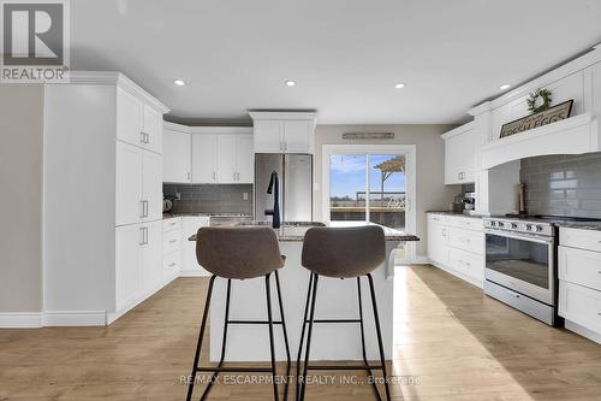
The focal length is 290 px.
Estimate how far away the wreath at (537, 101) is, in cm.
303.3
